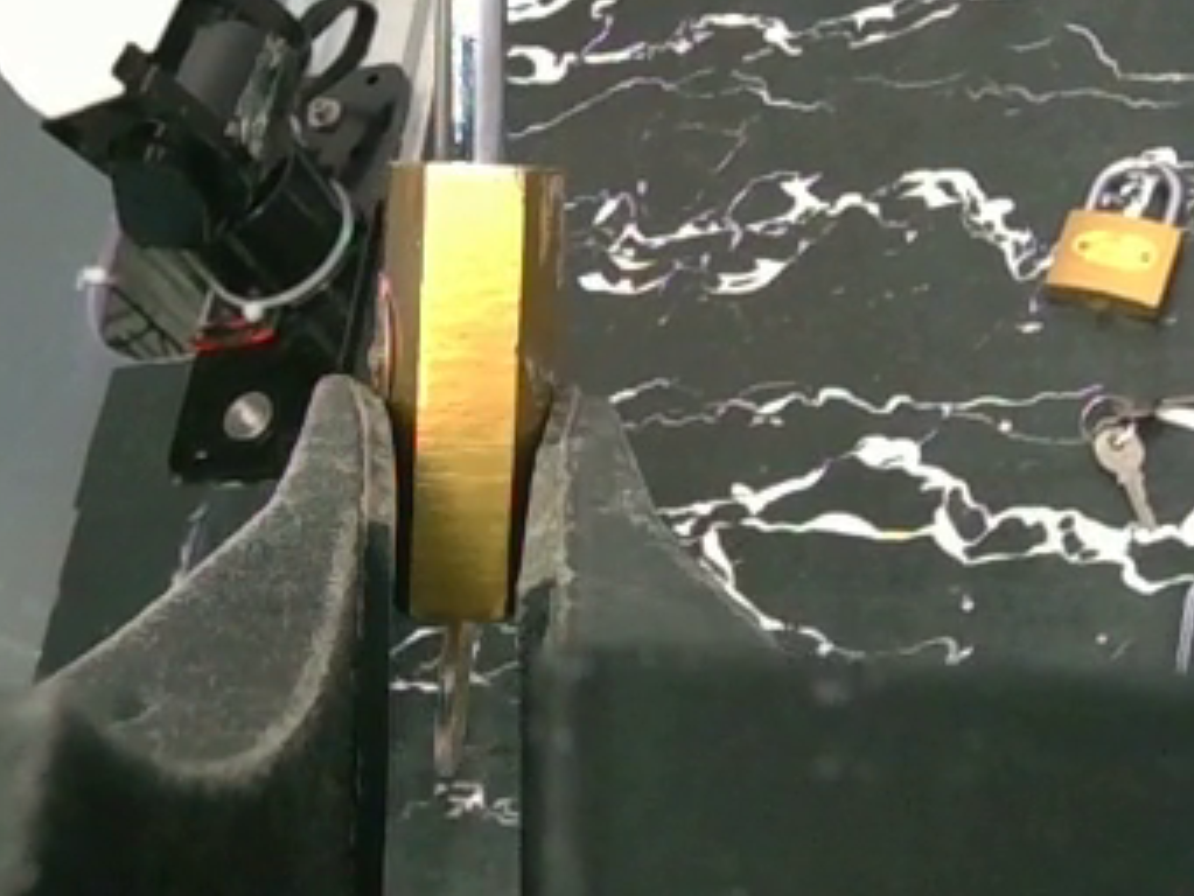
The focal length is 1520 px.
From where this photo was taken, how far away is the small padlock @ 1111,267? Reply in plain English. -> Looks like 49.3 cm.
Does a 8.6 cm opening suffice to grasp the small padlock @ 1111,267 across its width? (yes/no) -> Yes
Camera-to-small silver key @ 1122,456 range? Reply in plain English. -> Depth: 46.5 cm.
Estimate the true distance between the small padlock @ 1111,267 and the small silver key @ 1122,456. Reply in plain English. -> Approximately 6.4 cm.
